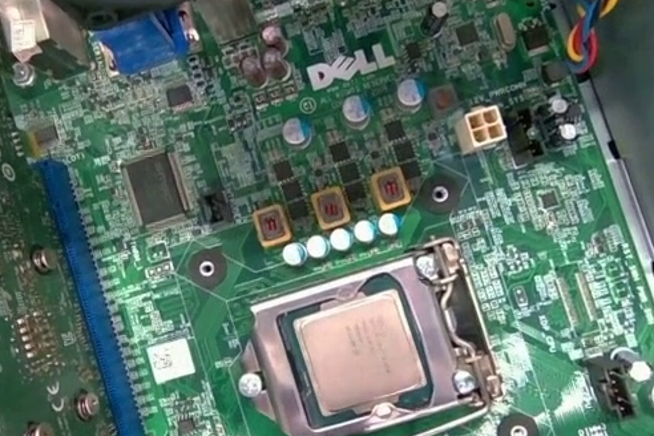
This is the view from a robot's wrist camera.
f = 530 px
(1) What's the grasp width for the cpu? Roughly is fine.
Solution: 3 cm
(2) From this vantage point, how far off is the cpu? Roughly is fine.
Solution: 16 cm
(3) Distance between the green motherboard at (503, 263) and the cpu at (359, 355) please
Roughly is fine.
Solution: 5 cm
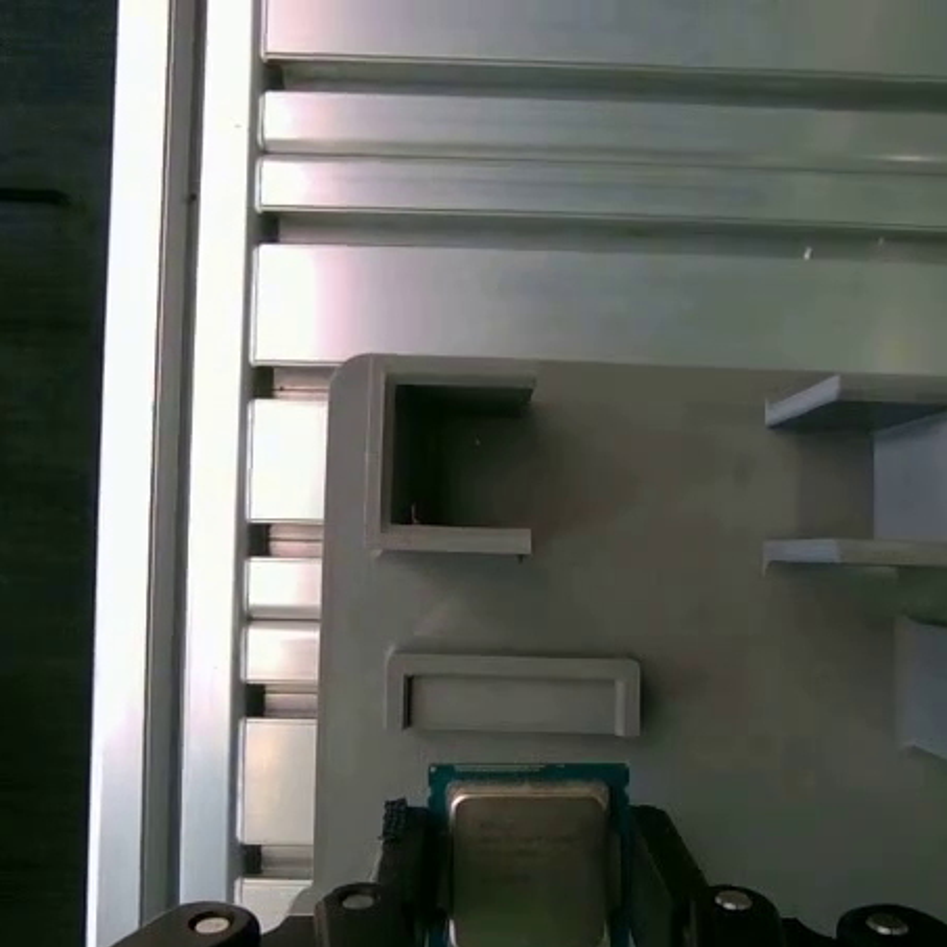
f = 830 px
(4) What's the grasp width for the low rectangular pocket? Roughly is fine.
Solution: 2 cm
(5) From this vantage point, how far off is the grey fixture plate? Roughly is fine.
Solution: 20 cm
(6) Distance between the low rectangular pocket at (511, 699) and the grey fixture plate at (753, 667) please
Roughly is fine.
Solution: 6 cm
